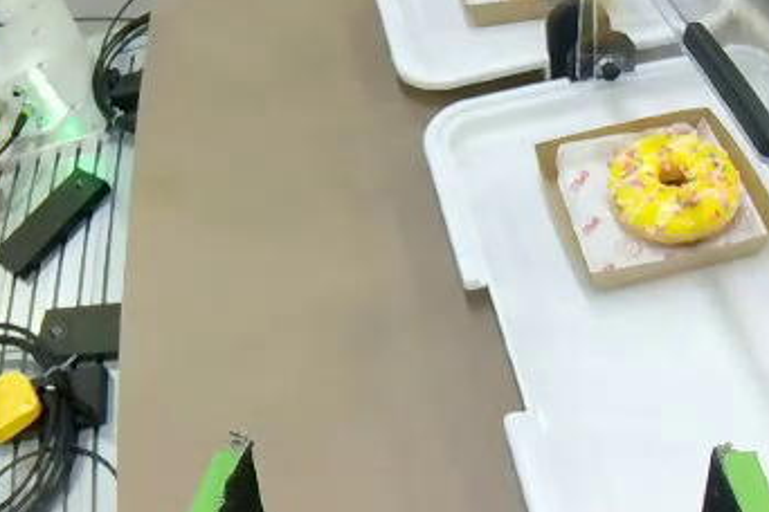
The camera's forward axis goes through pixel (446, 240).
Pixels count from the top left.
Input: Relative to the camera, where is the yellow donut? Axes are x forward, y right, z up; units are mm.
Output: [548, 159, 36]
